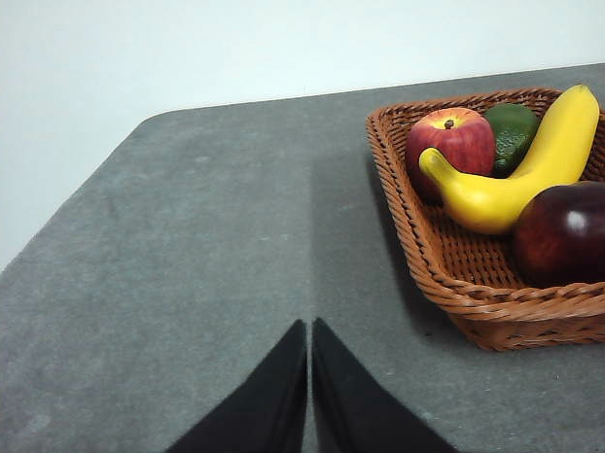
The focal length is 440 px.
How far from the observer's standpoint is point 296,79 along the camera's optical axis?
0.678 metres

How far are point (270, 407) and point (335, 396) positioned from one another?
0.012 meters

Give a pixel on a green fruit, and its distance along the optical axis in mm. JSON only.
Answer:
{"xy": [512, 133], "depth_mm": 361}

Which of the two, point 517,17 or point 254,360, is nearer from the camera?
point 254,360

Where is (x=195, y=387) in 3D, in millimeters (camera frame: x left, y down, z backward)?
(61, 92, -255)

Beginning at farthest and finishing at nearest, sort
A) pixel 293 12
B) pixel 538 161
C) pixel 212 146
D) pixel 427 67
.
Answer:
1. pixel 427 67
2. pixel 293 12
3. pixel 212 146
4. pixel 538 161

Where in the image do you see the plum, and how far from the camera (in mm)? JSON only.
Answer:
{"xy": [565, 232], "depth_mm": 237}

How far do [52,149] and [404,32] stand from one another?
0.589 metres

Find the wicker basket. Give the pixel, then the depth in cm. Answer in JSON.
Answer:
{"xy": [448, 285], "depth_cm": 21.2}

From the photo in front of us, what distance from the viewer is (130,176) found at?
512mm

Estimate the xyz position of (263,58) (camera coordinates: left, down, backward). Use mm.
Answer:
(59, -251, -663)

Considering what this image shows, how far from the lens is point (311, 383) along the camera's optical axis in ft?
0.803

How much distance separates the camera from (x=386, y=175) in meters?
0.315

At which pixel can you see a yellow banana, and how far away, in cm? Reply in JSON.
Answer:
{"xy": [516, 171], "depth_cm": 31.8}

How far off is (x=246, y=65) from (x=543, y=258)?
542 millimetres

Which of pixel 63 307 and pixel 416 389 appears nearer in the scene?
pixel 416 389

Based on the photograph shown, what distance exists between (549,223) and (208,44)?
55.9 cm

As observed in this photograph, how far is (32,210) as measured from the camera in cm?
79.7

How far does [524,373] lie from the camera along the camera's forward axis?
0.776 feet

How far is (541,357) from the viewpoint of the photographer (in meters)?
0.243

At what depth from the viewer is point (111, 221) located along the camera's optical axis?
0.428m

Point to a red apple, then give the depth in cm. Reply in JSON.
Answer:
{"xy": [450, 142], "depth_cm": 32.5}
